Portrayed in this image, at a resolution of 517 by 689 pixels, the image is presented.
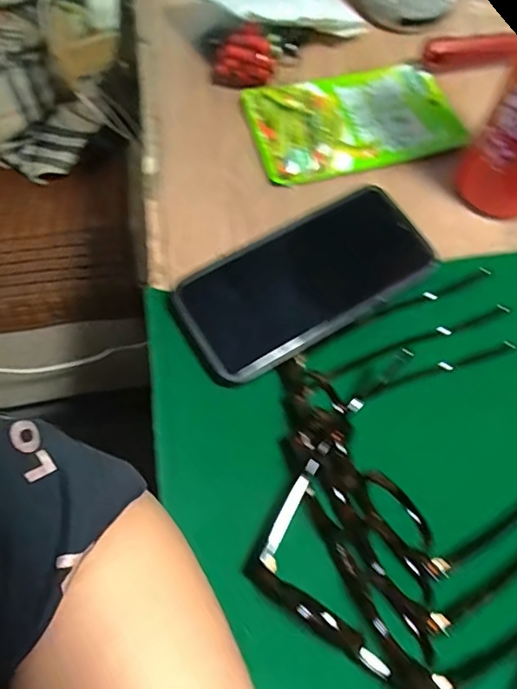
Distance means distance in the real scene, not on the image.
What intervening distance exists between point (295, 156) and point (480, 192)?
0.452 feet

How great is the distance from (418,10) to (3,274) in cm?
68.5

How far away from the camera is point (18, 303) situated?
2.712 ft

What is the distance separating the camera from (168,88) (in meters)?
0.42

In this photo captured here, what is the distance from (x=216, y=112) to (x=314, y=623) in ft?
1.20

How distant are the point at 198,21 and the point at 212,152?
0.511 ft

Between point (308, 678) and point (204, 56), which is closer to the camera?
point (308, 678)

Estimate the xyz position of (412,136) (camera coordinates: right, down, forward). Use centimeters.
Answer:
(12.1, -16.4, 39.4)

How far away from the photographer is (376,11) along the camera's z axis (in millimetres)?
459

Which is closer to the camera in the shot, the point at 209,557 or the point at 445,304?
the point at 209,557

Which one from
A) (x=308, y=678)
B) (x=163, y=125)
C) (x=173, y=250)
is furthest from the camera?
(x=163, y=125)

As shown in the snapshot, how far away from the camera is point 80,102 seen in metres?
0.84

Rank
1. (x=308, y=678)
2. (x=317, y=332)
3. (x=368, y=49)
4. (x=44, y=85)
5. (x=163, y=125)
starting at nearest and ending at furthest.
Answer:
(x=308, y=678) → (x=317, y=332) → (x=163, y=125) → (x=368, y=49) → (x=44, y=85)

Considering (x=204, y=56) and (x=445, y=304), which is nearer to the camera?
(x=445, y=304)

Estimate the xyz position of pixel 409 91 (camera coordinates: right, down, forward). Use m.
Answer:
(0.124, -0.209, 0.413)

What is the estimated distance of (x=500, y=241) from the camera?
1.184ft

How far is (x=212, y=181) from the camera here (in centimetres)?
37.9

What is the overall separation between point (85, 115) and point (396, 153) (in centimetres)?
66.2

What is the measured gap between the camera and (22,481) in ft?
0.58

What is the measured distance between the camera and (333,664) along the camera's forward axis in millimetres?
252

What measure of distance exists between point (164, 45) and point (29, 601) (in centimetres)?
44.2

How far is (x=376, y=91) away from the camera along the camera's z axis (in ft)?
1.36

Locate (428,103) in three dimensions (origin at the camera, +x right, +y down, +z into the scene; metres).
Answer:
(0.140, -0.197, 0.410)
